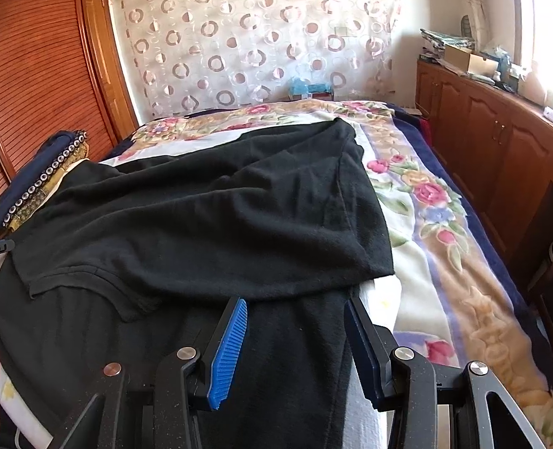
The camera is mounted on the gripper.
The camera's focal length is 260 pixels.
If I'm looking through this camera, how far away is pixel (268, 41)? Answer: 1.69 m.
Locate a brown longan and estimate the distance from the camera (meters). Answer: I can't see the brown longan here.
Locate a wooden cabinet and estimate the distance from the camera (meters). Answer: (508, 155), 0.87 m
